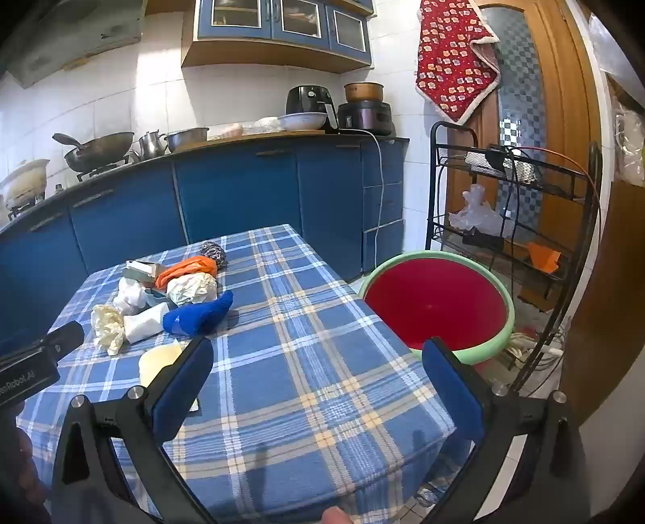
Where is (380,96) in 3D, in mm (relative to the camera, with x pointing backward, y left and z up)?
(-1109, -337, 942)

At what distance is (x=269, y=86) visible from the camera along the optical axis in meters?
1.152

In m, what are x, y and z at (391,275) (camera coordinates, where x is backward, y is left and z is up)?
(-0.424, -0.126, -0.014)

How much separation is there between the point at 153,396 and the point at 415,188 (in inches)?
60.25

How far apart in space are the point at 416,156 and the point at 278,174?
0.875m

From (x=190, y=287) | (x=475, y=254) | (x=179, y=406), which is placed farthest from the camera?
(x=475, y=254)

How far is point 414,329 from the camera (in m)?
0.498

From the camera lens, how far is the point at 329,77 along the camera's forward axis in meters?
1.353

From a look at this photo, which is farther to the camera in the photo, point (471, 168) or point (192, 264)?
point (471, 168)

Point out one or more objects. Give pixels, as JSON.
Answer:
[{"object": "black wire rack", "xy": [516, 218]}, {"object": "wooden door", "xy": [564, 121]}]

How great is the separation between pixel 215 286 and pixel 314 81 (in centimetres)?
160.7

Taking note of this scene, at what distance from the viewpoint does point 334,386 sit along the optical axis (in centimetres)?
19.0

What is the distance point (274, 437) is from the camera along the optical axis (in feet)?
0.490

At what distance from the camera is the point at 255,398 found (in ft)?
0.600

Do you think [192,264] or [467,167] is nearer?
[192,264]

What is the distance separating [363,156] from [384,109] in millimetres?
342

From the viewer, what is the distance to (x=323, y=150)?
3.152ft

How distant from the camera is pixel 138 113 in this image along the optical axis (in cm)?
77.5
